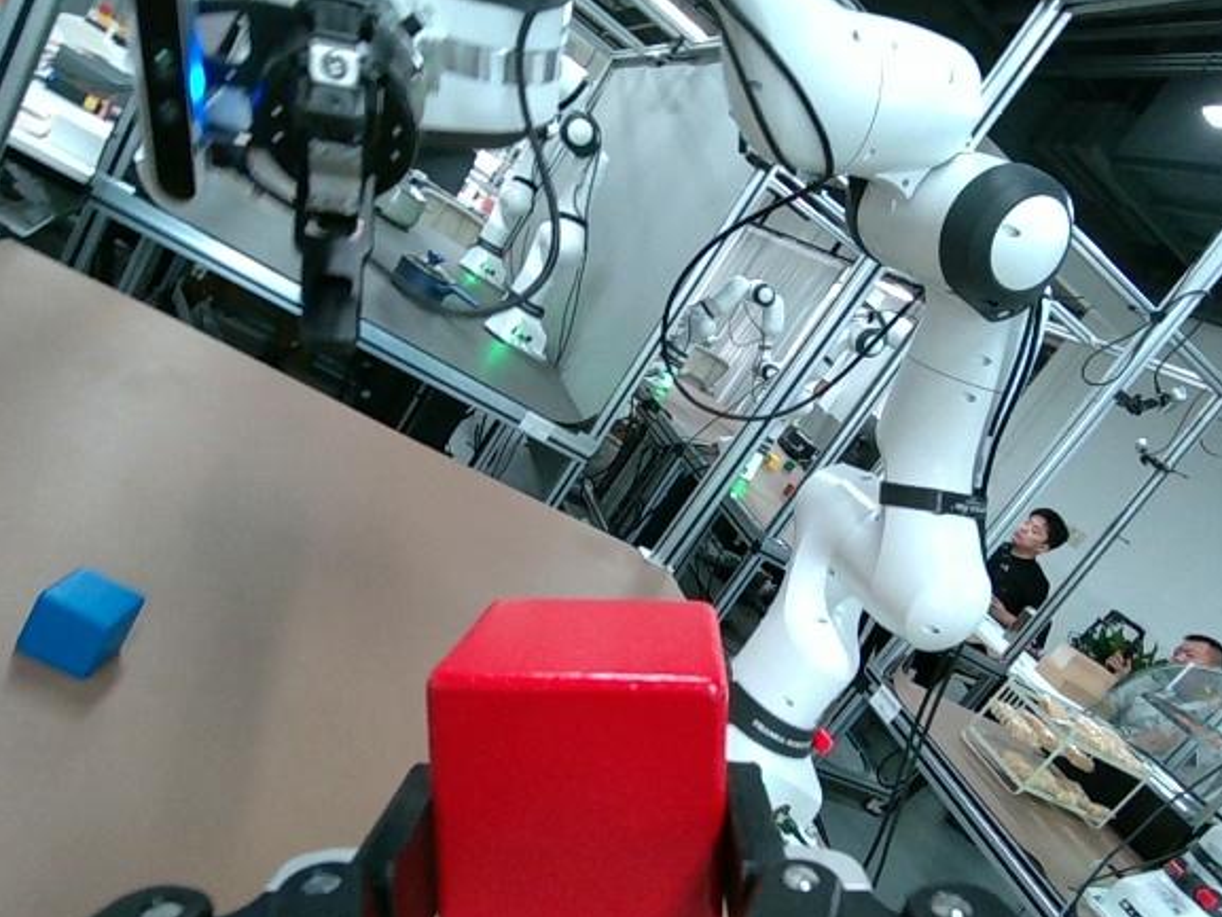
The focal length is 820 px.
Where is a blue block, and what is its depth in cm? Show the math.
Position in the image: (83, 615)
Opposite edges: (57, 667), (102, 576)
Apparent size = √((102 - 57)² + (667 - 576)²) = 102 px
Physical size ≈ 7.0 cm
Distance = focal length · physical size / apparent size = 820 · 7.0 / 102 = 56.3 cm
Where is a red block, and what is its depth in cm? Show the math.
Position in the image: (577, 710)
Opposite edges: (433, 774), (723, 774)
Apparent size = 723 - 433 = 290 px
Physical size ≈ 4.9 cm
Distance = focal length · physical size / apparent size = 820 · 4.9 / 290 = 13.9 cm
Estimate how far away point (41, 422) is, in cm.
83.1
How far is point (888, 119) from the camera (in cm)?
60.0
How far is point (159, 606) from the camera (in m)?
0.697
